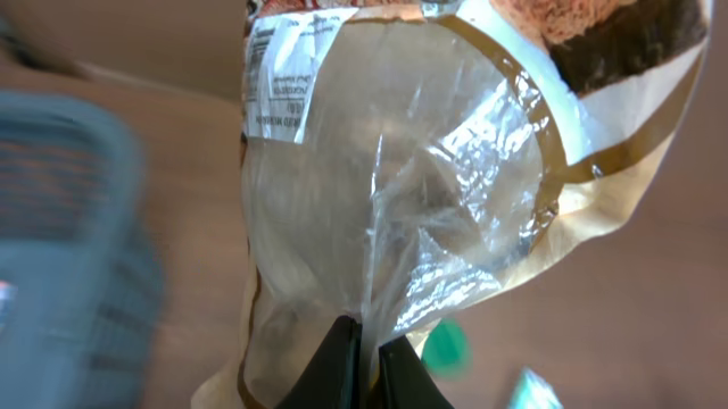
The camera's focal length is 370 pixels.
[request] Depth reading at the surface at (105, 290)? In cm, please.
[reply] 23.4
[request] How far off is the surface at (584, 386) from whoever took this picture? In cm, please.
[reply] 54.4
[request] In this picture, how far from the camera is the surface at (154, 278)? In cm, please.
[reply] 40.1
